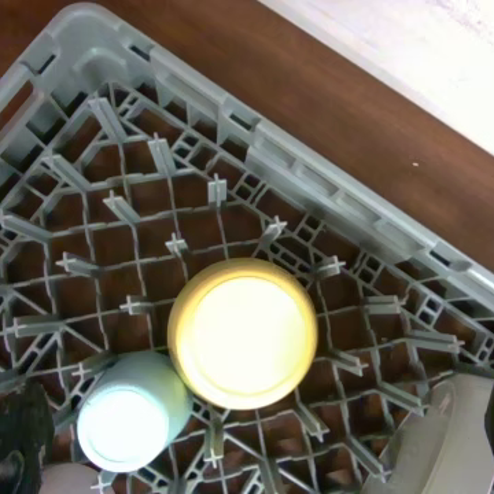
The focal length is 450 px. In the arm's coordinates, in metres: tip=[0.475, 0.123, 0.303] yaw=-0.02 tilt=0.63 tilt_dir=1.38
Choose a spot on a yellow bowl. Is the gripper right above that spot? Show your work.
Yellow bowl: pixel (242, 321)
Going straight down, the gripper lands at: (231, 347)
Offset right in the image ≈ 0.007 m
Offset up in the image ≈ 0.017 m
Image right, in the arm's axes = (cos(yaw), sin(yaw)) = (cos(-0.02), sin(-0.02)) = (1.000, -0.020)
Image up, in the arm's axes = (-sin(yaw), cos(yaw)) = (0.020, 1.000)
Move = offset right × image right + offset up × image up = 0.007 × (1.000, -0.020) + 0.017 × (0.020, 1.000) = (0.007, 0.017) m
Target = tip + move = (0.475, 0.123) + (0.007, 0.017) = (0.482, 0.140) m
Distance to move = √(0.007² + 0.017²) = 0.018 m
Lined up (within 0.02 m)? 0.018 < 0.02, so yes
